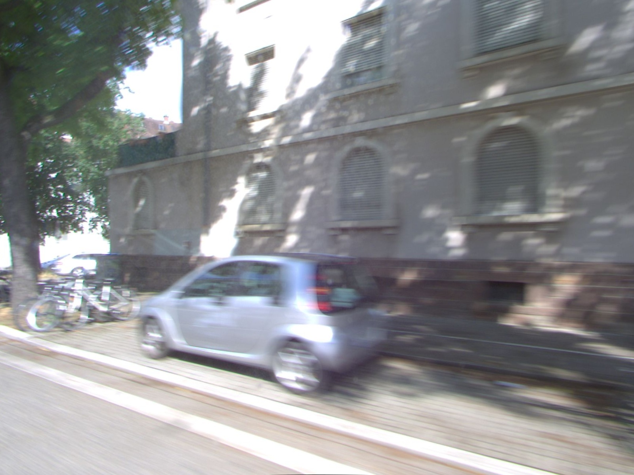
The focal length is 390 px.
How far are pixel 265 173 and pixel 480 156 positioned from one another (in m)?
5.49

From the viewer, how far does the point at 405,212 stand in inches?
330

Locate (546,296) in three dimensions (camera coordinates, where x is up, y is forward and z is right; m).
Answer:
(-1.02, 6.90, 4.08)

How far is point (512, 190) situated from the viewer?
7.44 metres

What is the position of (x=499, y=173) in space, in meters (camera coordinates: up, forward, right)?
(1.19, 7.57, 3.55)

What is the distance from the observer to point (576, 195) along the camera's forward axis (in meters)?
6.78

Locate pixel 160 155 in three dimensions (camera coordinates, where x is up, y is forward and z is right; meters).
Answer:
(2.67, 13.17, -5.29)

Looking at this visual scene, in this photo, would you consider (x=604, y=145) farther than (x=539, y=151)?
No

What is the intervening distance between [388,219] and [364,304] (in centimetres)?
417

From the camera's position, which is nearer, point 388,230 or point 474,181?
point 474,181

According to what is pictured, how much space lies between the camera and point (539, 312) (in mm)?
6956

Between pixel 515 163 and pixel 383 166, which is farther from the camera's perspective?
pixel 383 166

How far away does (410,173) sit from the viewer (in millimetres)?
8381

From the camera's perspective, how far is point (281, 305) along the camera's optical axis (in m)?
4.28

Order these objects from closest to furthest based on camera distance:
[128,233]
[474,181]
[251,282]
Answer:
[251,282]
[474,181]
[128,233]

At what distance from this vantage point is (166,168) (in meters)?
12.8

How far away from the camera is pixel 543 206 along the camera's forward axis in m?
7.17

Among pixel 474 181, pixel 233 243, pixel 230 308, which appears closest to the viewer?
pixel 230 308

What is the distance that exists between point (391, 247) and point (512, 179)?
2.71 meters

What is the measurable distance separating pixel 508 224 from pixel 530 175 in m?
0.96

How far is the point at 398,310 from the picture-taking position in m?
8.36

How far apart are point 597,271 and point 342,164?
5450mm

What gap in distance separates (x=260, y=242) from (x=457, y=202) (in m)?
5.21
